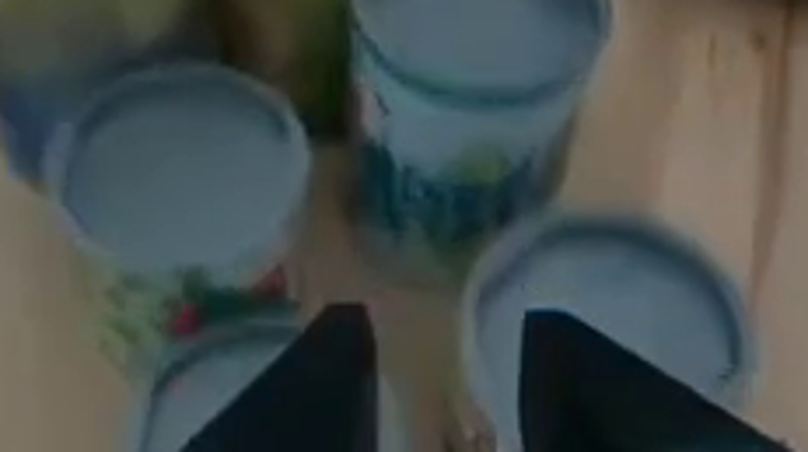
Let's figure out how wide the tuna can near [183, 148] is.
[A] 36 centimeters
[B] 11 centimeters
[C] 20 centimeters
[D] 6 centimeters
[D] 6 centimeters
